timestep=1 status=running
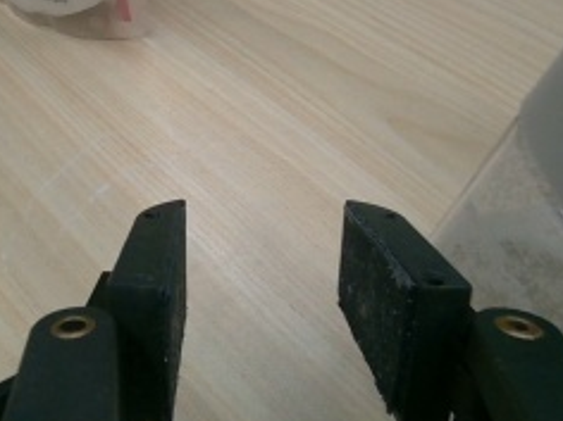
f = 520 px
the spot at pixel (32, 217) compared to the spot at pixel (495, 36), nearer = The spot at pixel (32, 217)
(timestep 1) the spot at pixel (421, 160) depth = 217 mm
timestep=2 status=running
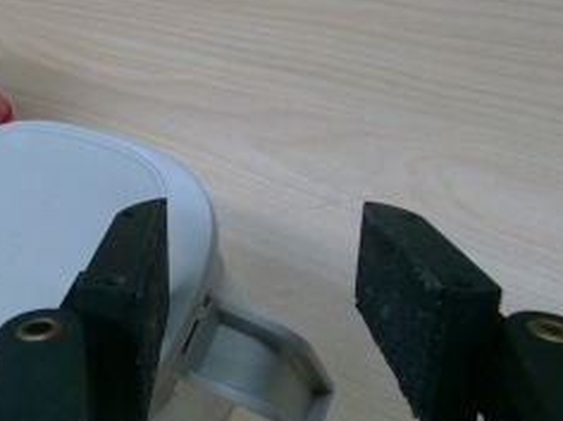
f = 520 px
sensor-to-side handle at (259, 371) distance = 126 mm
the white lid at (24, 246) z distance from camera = 122 mm
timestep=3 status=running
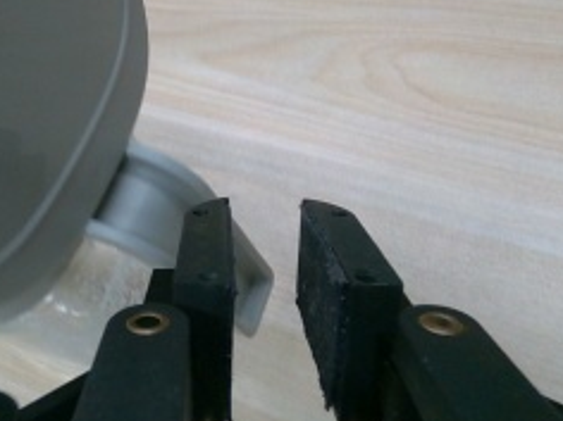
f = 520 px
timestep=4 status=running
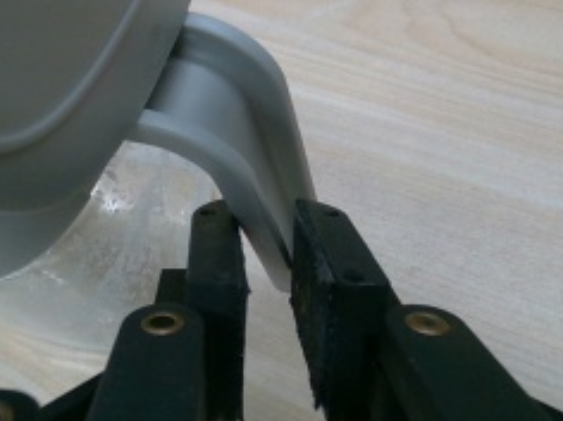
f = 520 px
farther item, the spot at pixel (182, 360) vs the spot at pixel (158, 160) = The spot at pixel (158, 160)
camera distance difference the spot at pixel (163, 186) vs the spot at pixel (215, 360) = 98 mm
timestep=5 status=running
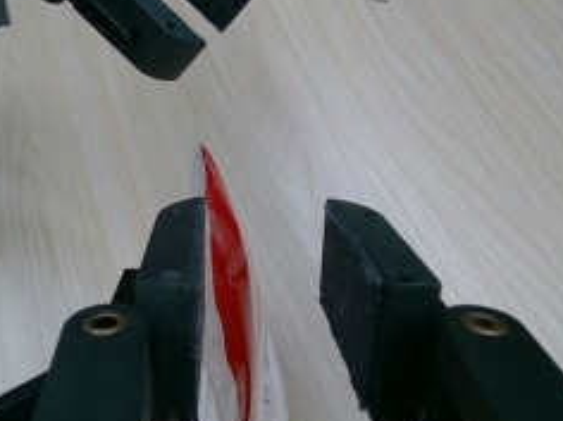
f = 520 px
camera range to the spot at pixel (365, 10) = 443 mm
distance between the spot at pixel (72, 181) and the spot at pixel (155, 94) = 94 mm
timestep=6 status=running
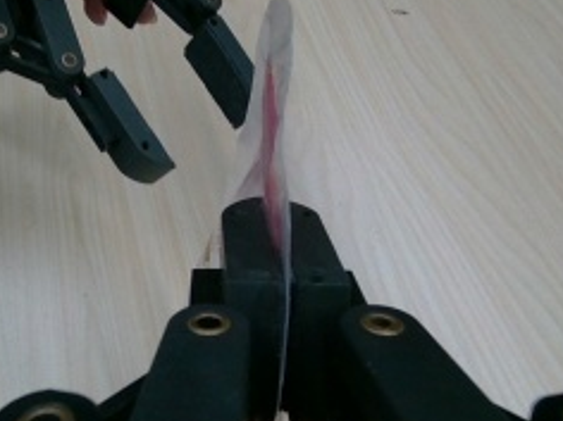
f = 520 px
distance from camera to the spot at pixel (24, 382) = 295 mm
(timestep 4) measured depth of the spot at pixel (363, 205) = 165 mm
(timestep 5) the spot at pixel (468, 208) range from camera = 367 mm
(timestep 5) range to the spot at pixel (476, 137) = 395 mm
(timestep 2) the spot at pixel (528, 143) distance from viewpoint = 248 mm
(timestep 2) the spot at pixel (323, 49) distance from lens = 292 mm
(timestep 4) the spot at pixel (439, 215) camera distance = 161 mm
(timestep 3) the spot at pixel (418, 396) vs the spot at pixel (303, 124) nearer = The spot at pixel (418, 396)
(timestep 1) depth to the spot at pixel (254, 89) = 227 mm
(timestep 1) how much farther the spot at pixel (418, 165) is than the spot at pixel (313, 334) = 52 mm
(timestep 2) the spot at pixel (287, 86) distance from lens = 283 mm
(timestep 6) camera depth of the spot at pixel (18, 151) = 368 mm
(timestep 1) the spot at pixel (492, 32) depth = 282 mm
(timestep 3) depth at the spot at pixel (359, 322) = 78 mm
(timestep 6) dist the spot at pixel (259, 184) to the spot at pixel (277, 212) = 16 mm
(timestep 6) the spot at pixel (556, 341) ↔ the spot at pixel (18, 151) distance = 392 mm
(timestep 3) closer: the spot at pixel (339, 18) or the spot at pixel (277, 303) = The spot at pixel (277, 303)
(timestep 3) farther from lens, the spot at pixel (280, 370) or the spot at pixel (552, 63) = The spot at pixel (552, 63)
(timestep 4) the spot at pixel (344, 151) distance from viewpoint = 174 mm
